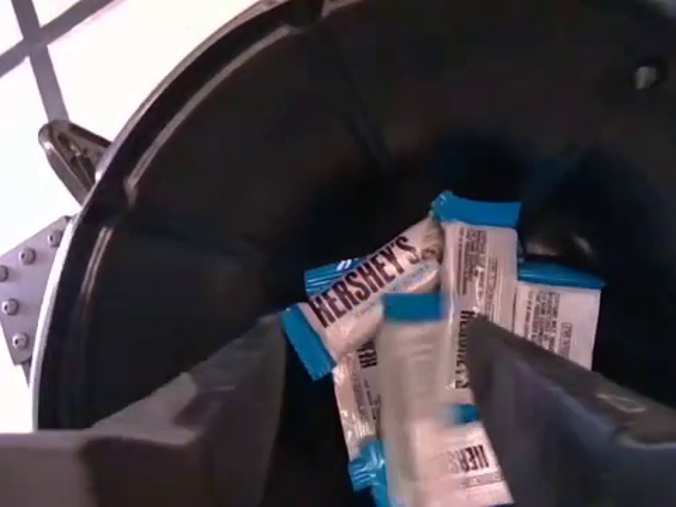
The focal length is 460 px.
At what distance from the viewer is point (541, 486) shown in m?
0.074

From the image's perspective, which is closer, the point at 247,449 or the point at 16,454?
the point at 16,454

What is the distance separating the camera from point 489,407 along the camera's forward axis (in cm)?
9.2

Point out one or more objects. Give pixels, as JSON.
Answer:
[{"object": "black bucket", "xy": [234, 211]}]

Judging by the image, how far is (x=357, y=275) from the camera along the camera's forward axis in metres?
0.152

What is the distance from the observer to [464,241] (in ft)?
0.480

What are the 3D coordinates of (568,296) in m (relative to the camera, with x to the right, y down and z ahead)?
(0.077, 0.014, 0.153)

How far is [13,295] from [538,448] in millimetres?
265

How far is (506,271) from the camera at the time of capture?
14.9cm

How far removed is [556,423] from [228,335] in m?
0.116

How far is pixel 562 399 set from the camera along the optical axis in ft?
0.222

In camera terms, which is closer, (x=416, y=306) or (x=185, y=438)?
(x=185, y=438)

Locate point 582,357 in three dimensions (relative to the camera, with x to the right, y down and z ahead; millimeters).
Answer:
(83, 35, 155)

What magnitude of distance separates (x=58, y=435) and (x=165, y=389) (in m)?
0.035

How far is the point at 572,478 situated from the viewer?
0.066m

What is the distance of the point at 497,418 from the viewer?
8.8 centimetres

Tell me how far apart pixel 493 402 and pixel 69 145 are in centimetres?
22.5

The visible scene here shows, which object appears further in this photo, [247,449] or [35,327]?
[35,327]
